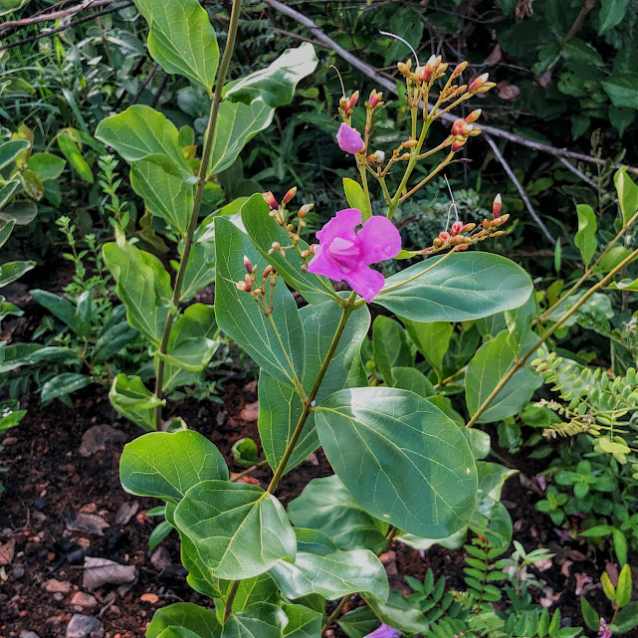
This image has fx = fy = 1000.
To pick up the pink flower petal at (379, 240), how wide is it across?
0.024 m
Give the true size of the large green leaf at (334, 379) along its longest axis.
0.115 m
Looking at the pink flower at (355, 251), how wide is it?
0.050 m
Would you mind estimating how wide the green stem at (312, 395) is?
0.004 m
